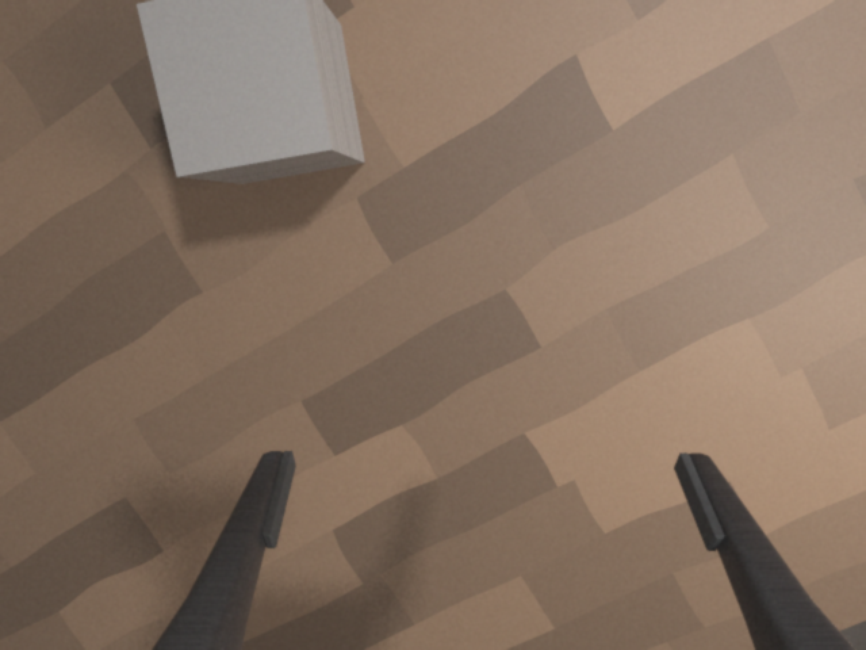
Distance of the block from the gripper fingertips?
~15.3 centimeters

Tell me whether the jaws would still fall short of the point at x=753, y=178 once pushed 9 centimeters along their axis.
yes

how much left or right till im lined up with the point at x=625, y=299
right 7.6 centimeters

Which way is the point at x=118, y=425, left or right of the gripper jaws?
left

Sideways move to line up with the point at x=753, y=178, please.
right 12.5 centimeters

